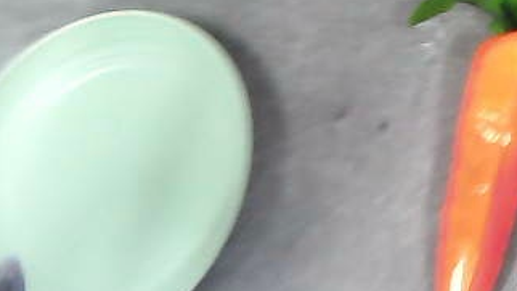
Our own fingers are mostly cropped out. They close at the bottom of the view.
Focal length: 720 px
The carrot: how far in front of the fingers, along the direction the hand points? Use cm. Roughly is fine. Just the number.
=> 18
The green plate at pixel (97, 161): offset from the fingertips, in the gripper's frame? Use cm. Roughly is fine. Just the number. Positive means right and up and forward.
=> -11, -9, 27
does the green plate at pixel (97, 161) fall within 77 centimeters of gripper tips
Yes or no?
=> Yes.
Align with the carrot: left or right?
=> right
